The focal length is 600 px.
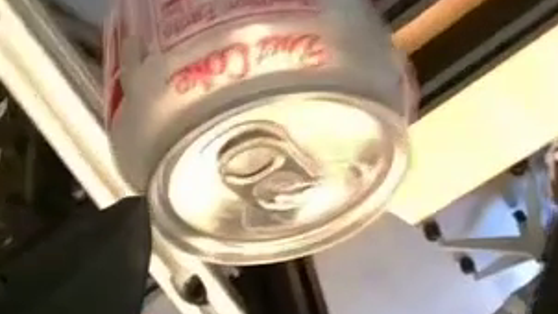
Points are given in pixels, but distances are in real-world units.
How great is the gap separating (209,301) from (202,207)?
0.289 ft

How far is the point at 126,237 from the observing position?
0.091m

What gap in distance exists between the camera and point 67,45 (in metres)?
0.202

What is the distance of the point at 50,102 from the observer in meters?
0.194

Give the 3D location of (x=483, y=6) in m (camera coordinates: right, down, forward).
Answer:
(0.074, -0.054, 0.210)

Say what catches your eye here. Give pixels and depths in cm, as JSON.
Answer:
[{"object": "silver Diet Coke can", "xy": [248, 58], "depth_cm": 9.4}]

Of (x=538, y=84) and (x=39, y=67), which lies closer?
(x=39, y=67)

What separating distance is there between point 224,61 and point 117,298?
3.9cm

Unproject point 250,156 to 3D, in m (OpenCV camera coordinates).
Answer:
(-0.005, 0.000, 0.101)

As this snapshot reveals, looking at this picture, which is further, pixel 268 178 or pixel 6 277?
pixel 268 178

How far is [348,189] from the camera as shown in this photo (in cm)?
10.5

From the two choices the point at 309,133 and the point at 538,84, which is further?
the point at 538,84

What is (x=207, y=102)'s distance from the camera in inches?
3.71

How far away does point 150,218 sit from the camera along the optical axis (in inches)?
4.03

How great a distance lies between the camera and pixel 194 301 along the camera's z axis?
18.5cm

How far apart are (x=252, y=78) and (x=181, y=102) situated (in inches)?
0.47

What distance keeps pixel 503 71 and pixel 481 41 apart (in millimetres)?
16

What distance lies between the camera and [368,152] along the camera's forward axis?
10.3 centimetres
